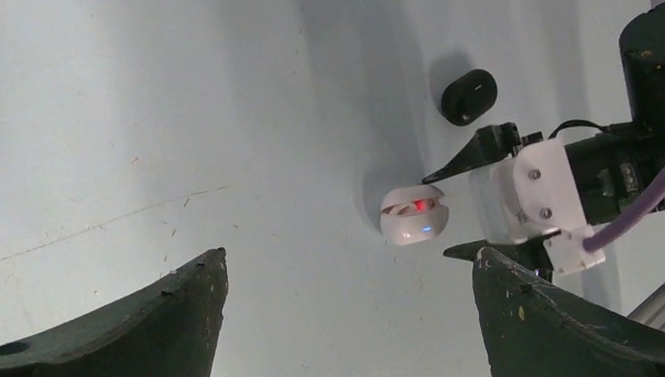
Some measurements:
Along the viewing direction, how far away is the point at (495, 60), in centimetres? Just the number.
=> 46.5
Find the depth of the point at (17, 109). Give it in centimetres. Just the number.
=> 24.0
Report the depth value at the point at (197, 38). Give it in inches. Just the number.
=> 11.5
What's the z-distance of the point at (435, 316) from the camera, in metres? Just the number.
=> 0.413
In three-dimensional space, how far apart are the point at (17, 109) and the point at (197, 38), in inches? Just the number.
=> 4.1
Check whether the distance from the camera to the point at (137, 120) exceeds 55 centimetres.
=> no
